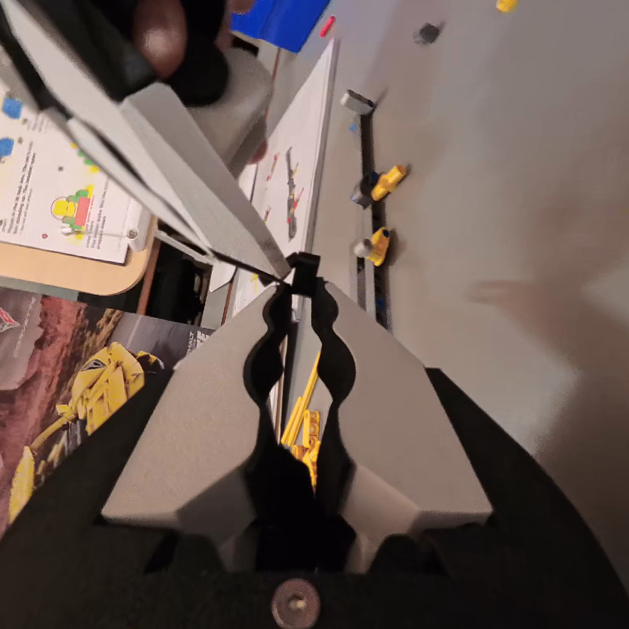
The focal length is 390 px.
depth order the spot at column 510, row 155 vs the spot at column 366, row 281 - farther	The spot at column 366, row 281
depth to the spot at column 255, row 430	0.077 m
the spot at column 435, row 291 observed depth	0.180 m
